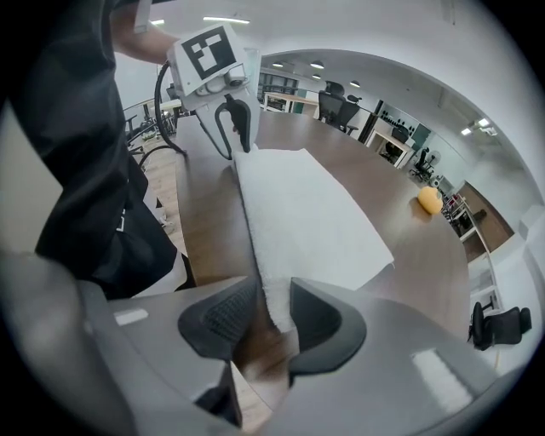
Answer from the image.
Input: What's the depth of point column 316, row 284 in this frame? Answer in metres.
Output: Roughly 0.085 metres.
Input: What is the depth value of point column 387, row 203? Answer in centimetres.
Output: Its depth is about 24.3 centimetres.
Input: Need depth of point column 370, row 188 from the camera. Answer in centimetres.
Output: 26.6 centimetres or so.
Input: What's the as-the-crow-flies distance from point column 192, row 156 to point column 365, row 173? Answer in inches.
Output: approx 17.4 inches
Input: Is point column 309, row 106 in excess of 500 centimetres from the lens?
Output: No.
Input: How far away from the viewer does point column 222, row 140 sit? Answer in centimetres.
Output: About 18.5 centimetres from the camera.
